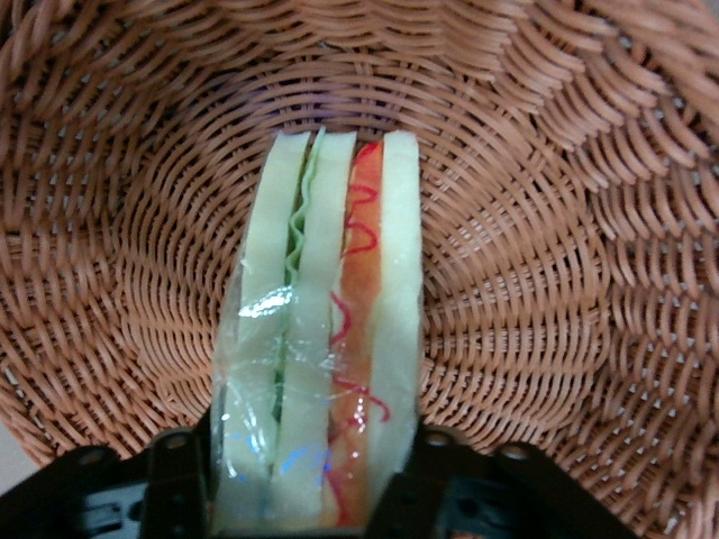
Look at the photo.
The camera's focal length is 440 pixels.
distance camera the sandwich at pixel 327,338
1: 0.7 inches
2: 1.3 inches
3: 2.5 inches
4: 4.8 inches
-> 4
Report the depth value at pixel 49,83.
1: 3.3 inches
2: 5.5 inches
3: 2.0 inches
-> 2
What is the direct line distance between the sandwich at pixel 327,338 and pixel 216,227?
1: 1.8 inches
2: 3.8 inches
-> 2
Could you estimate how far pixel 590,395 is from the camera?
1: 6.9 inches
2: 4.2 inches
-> 1
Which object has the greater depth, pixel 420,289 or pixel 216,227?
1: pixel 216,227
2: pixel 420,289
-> 1
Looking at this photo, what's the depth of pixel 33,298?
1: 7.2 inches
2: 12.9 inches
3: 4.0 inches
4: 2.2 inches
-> 1
